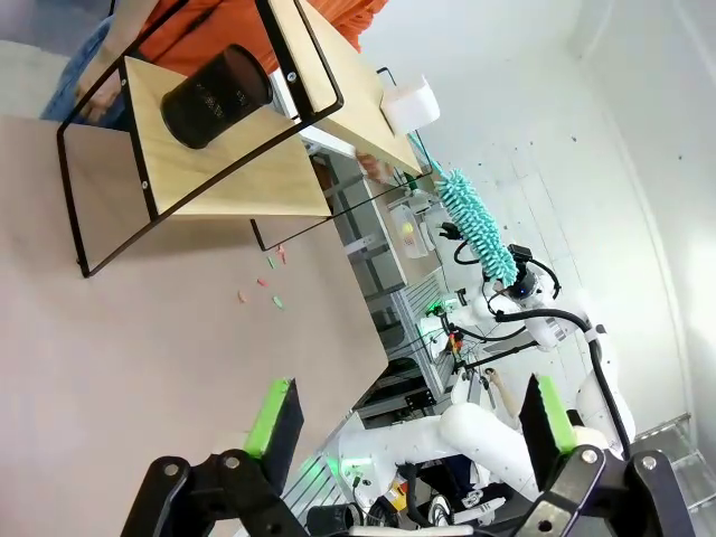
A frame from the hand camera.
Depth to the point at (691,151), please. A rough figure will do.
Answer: 7 feet
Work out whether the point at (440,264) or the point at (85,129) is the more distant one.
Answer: the point at (440,264)
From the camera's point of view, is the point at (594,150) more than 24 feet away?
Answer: no
